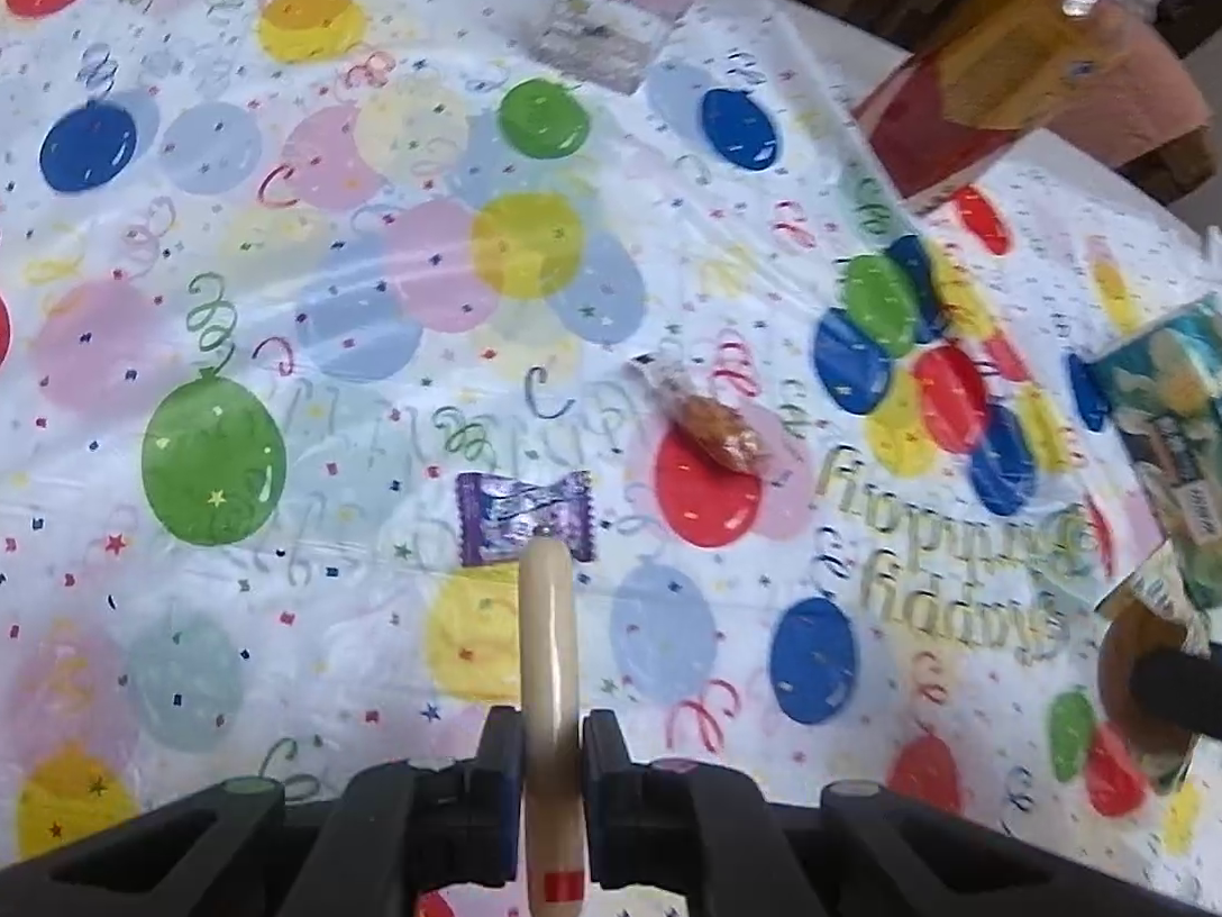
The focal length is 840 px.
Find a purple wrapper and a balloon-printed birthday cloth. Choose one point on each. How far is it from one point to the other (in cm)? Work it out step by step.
Purple wrapper: pixel (501, 510), depth ≈ 26.1 cm
Balloon-printed birthday cloth: pixel (120, 266), depth ≈ 24.4 cm
Offset in the image plane ≈ 15.3 cm
Depth offset = 26.1 − 24.4 = 1.7 cm
Distance = √(offset in the image plane² + depth offset²) = √(15.3² + 1.7²) = 15.4 cm
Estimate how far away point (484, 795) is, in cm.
11.2
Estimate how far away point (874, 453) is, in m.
0.321
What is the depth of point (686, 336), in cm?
30.7
